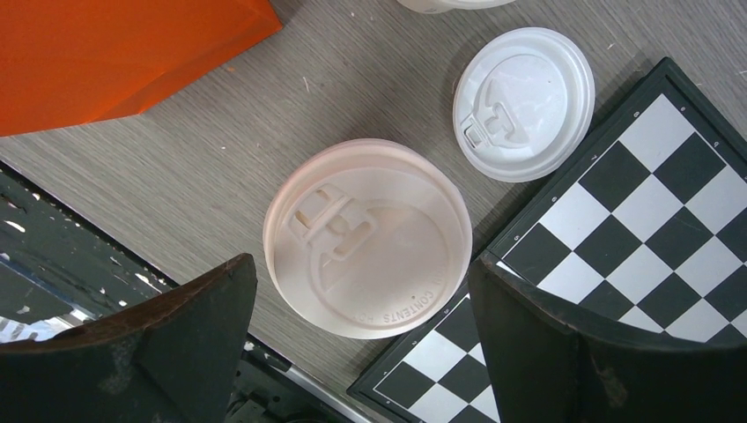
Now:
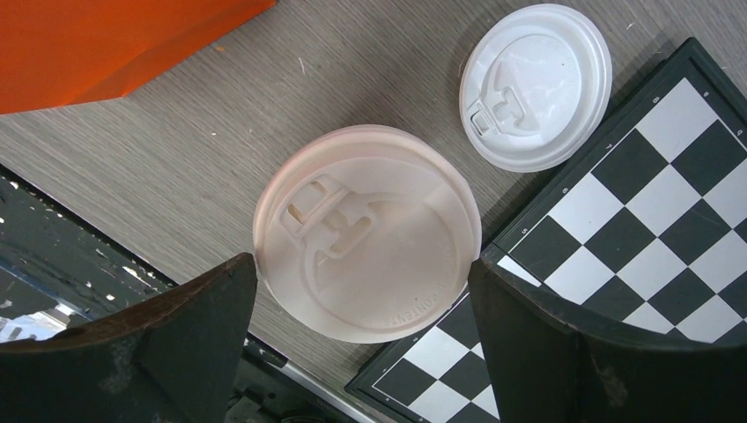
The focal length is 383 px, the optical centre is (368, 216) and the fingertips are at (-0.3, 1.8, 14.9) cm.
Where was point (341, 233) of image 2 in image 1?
[343, 237]
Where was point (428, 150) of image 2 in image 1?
[423, 162]
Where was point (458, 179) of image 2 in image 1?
[451, 188]
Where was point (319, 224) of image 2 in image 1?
[323, 228]
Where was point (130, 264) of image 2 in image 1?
[143, 271]
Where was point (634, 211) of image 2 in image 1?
[620, 219]
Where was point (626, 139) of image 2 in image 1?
[610, 151]
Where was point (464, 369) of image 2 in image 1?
[462, 372]
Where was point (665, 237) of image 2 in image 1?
[651, 243]
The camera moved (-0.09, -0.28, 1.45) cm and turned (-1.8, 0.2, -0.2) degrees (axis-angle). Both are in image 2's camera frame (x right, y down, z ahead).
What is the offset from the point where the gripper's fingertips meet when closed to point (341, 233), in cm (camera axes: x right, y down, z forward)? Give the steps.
Same point in image 1: (343, 237)
Lens distortion: small
Without the rotation = (343, 237) rotated by (1.8, -0.2, 0.2) degrees = (342, 225)
Disparity in y = 225 − 233 = -8 px, too small to triangulate
Depth by eye ≈ 14.0 cm
Right of the camera = (x − centre x) × depth ÷ focal length = (341 − 368) × 14.0 ÷ 383 = -1.0 cm
Down from the camera = (y − centre y) × depth ÷ focal length = (233 − 216) × 14.0 ÷ 383 = 0.6 cm
From the fingertips = (right, down, depth) − fingertips = (-1.0, 0.6, 14.0) − (-0.3, 1.8, 14.9) = (-0.7, -1.2, -0.9) cm
Between the fingers? maybe
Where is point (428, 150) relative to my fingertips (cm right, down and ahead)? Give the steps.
Same point in image 1: (423, 162)
Lens distortion: small
Without the rotation = (423, 162) rotated by (1.8, -0.2, 0.2) degrees = (422, 150)
Disparity in x = 422 − 428 = -6 px, too small to triangulate
Depth by eye ≈ 13.3 cm
Right of the camera = (x − centre x) × depth ÷ focal length = (428 − 368) × 13.3 ÷ 383 = 2.1 cm
Down from the camera = (y − centre y) × depth ÷ focal length = (150 − 216) × 13.3 ÷ 383 = -2.3 cm
From the fingertips = (right, down, depth) − fingertips = (2.1, -2.3, 13.3) − (-0.3, 1.8, 14.9) = (2.4, -4.1, -1.6) cm
Between the fingers? no
